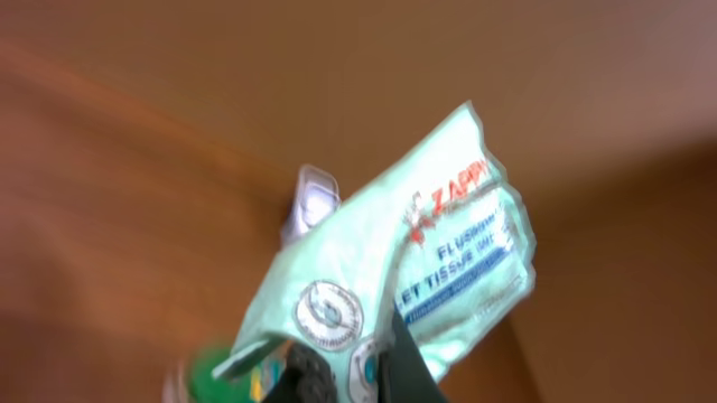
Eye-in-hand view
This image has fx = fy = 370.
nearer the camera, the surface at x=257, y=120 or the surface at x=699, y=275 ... surface at x=257, y=120
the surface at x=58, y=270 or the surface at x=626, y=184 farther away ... surface at x=626, y=184
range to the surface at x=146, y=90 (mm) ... 591
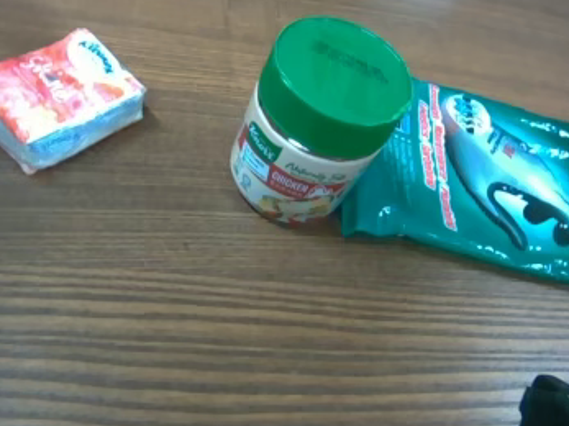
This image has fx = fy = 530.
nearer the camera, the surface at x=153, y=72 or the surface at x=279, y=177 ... surface at x=279, y=177
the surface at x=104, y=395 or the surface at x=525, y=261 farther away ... surface at x=525, y=261
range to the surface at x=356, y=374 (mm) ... 254
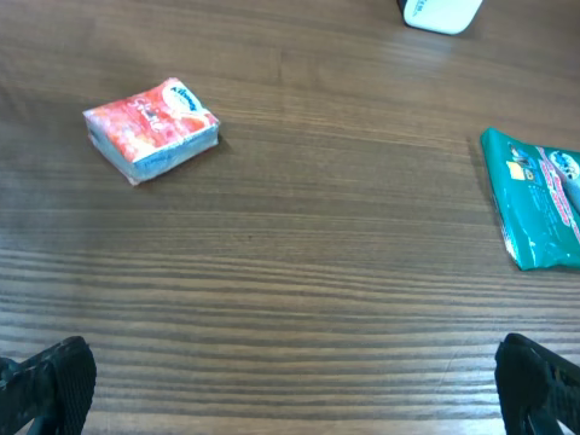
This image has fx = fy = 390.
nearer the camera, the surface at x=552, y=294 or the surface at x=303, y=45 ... surface at x=552, y=294
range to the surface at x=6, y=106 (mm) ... 270
